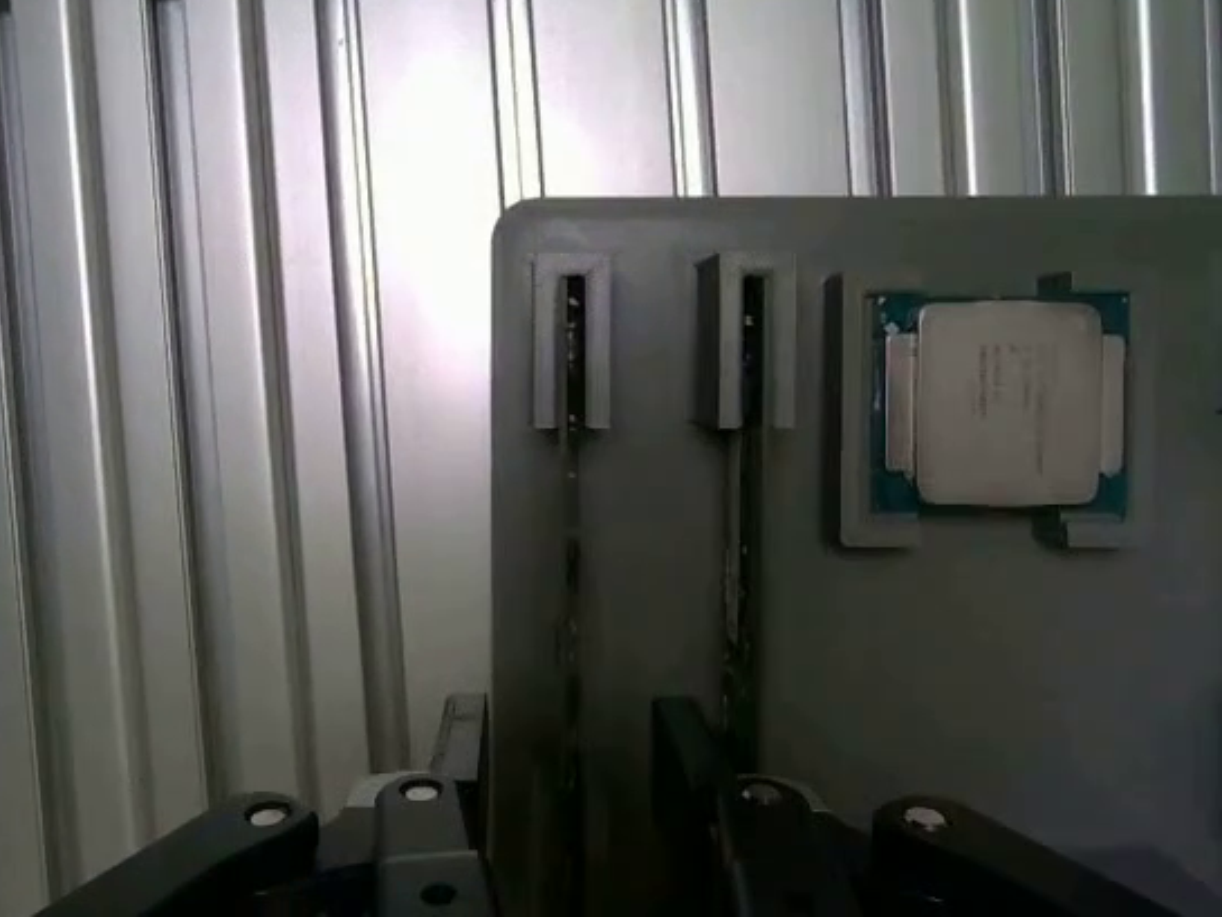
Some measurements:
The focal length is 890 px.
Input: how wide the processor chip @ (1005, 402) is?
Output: That'd be about 3.9 cm.
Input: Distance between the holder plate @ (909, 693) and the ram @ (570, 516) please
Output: My estimate is 8.6 cm.
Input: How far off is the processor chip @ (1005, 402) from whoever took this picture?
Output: 17.9 cm.
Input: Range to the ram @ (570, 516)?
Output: I'd say 19.0 cm.
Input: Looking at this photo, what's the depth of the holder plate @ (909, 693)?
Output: About 19.5 cm from the camera.
